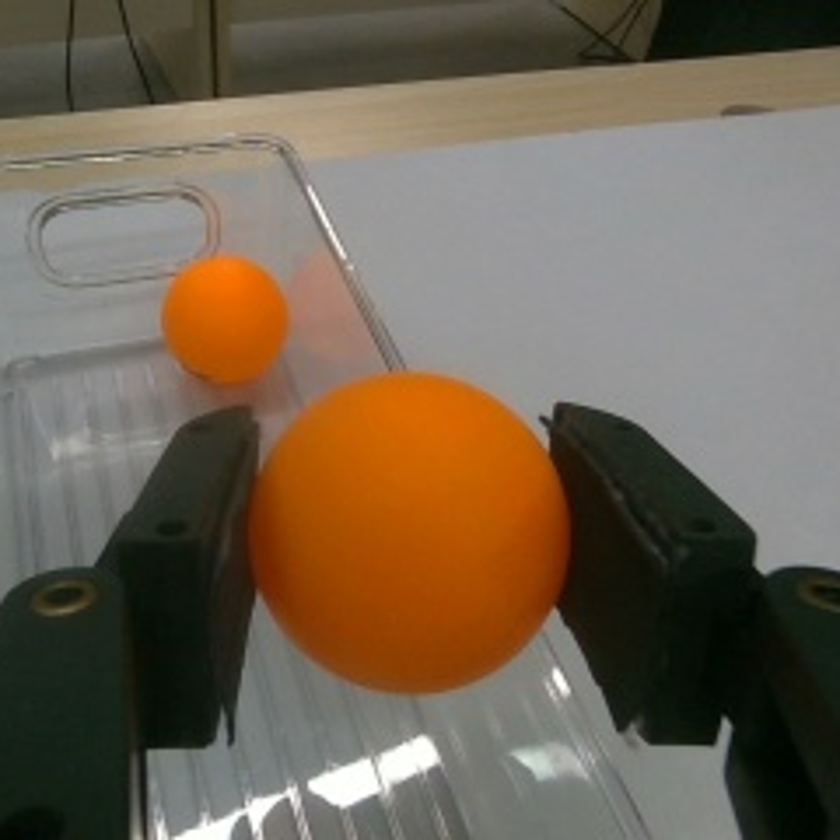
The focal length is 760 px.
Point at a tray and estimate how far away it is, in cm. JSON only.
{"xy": [57, 393], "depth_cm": 24.8}
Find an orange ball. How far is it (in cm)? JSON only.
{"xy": [407, 523], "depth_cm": 7.6}
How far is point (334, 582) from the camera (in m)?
0.081
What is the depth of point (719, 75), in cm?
48.5
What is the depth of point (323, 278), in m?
0.208
